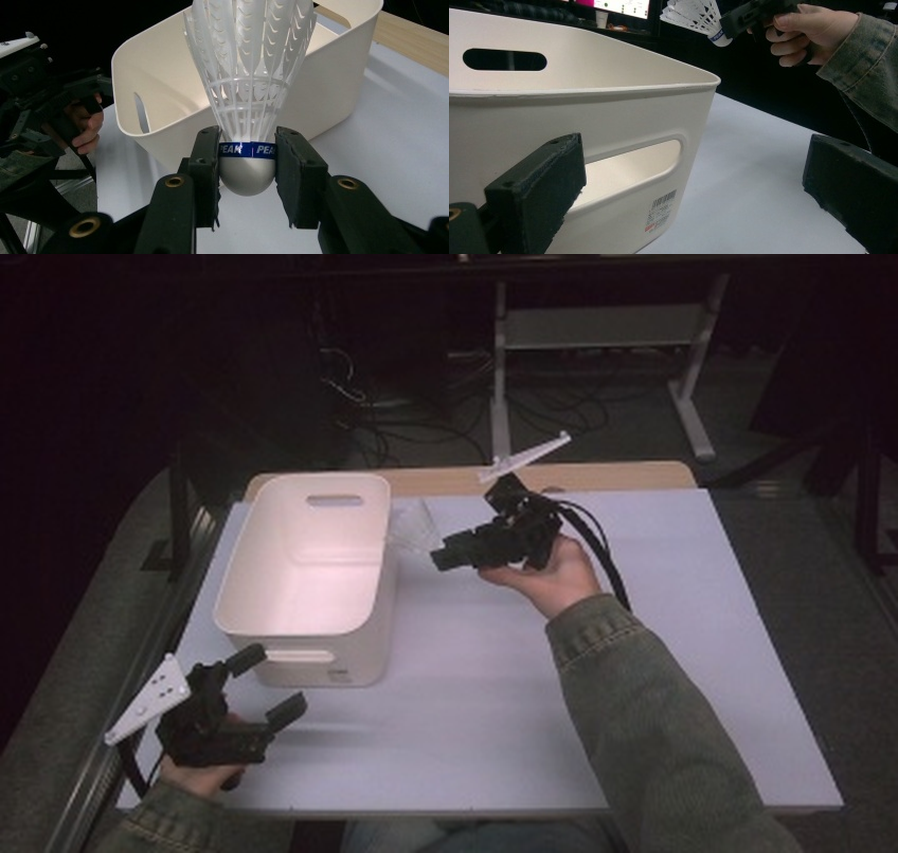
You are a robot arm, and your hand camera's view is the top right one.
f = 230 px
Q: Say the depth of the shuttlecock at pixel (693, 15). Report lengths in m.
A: 0.257m
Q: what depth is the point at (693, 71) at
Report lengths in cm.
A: 20.0cm
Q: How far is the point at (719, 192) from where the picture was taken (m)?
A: 0.293m
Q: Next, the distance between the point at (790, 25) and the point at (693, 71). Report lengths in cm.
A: 14.9cm
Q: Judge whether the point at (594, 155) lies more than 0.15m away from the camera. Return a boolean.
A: False
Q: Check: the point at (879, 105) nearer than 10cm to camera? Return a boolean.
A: False
